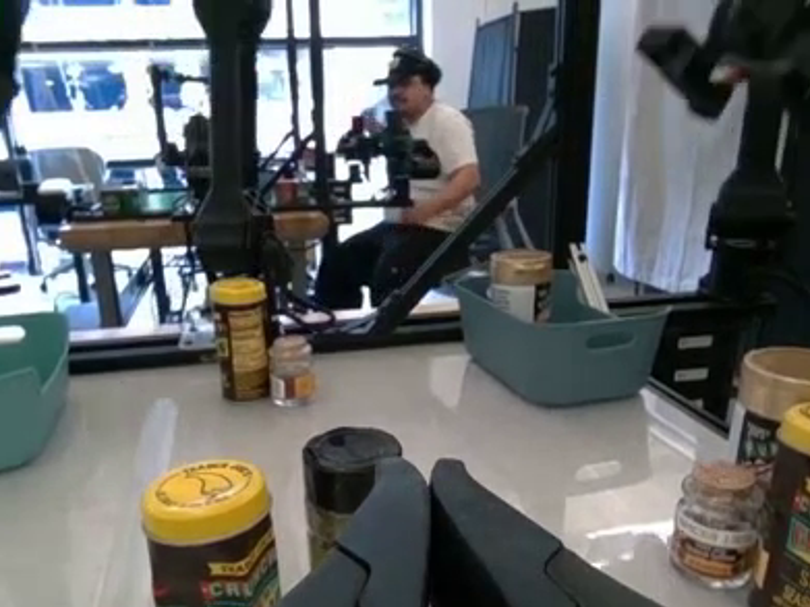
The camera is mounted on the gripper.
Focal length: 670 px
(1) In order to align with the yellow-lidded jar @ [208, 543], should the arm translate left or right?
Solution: Left.
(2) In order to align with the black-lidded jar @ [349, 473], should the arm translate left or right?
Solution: Left.
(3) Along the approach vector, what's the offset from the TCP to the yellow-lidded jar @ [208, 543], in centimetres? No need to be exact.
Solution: Approx. 11 cm.
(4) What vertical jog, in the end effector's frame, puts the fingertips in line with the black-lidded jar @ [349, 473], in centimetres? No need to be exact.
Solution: Down: 8 cm.
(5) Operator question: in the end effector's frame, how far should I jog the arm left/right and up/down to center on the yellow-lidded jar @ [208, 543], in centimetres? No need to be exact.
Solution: Left: 7 cm; down: 9 cm.
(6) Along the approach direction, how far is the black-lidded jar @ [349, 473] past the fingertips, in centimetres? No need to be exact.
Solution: Approx. 16 cm.
